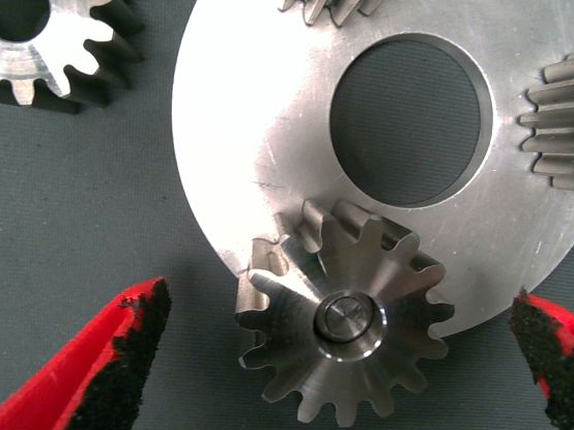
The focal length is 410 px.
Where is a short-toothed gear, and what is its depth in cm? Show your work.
Pixel: (343, 331)
Opposite edges: (244, 276), (431, 359)
Size in pixels = sqrt((431 - 244)**2 + (359 - 276)**2) = 205 px
True size ~ 4.9 cm
Distance from the camera = focal length * true size / size in pixels = 410 * 4.9 / 205 = 9.8 cm
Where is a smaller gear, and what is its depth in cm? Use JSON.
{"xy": [32, 25], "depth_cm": 9.3}
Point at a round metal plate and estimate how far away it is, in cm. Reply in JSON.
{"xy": [277, 137], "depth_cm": 11.4}
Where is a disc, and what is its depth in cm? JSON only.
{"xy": [235, 137], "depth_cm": 11.2}
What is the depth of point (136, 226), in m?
0.121
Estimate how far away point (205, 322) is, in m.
0.128
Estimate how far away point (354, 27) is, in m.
0.112
